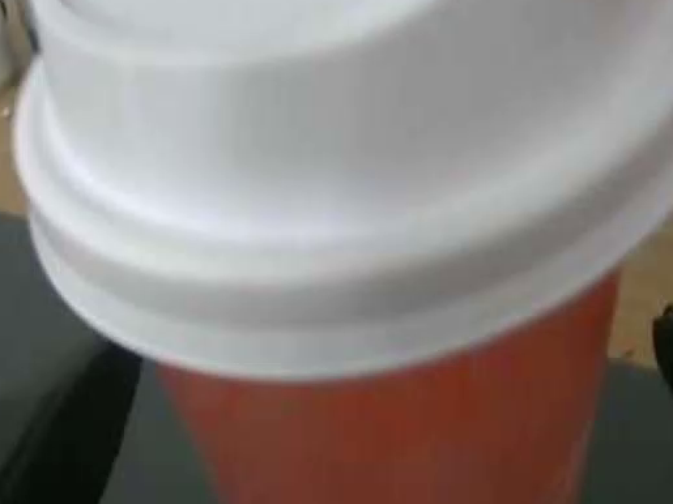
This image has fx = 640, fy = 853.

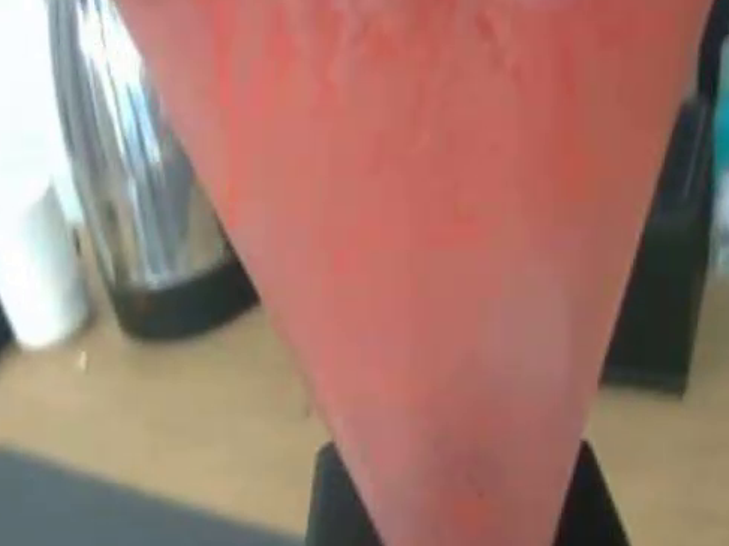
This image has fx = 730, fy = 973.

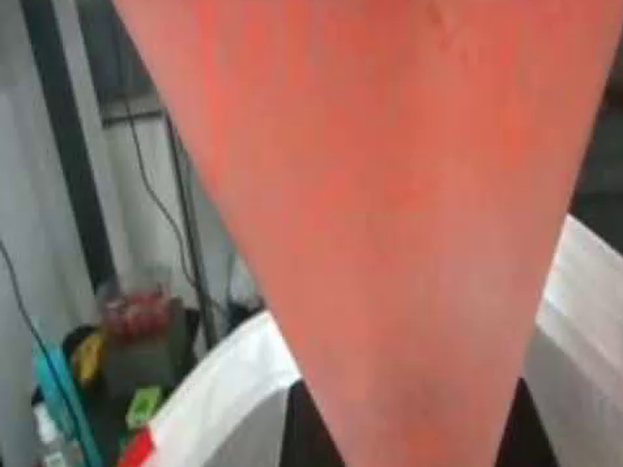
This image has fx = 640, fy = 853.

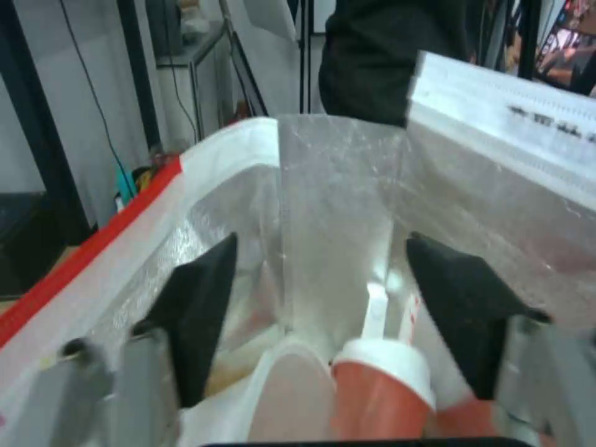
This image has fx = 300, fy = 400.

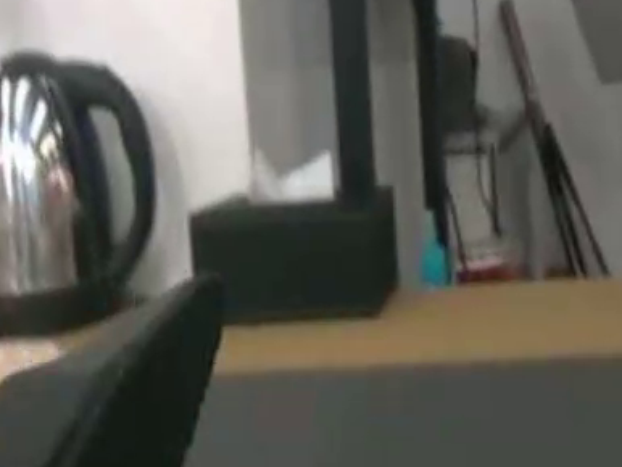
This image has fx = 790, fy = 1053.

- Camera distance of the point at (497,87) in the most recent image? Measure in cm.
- around 295.7 cm
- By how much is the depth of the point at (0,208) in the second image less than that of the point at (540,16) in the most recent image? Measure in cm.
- 232.4 cm
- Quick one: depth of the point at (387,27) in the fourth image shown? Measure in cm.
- around 55.1 cm
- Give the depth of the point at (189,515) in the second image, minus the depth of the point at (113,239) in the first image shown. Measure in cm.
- 36.8 cm
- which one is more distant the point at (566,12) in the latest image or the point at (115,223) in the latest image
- the point at (566,12) in the latest image
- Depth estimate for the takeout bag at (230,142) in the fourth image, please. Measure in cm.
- around 25.5 cm
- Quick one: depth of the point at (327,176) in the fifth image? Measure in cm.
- around 89.6 cm
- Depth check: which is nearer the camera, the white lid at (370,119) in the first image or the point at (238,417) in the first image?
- the white lid at (370,119) in the first image
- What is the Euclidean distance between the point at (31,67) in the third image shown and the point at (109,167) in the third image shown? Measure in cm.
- around 43.0 cm
